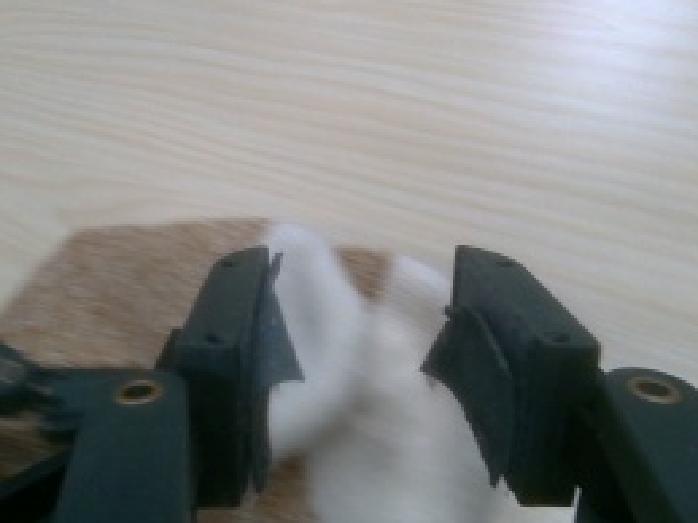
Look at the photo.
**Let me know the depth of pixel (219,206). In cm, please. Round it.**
about 26 centimetres

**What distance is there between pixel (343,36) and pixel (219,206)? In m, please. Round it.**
about 0.11 metres

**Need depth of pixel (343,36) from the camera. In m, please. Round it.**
about 0.30 metres

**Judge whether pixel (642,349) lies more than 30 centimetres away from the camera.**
no

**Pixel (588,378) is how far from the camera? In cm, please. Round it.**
about 7 centimetres

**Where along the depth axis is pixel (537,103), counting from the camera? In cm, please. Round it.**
about 26 centimetres

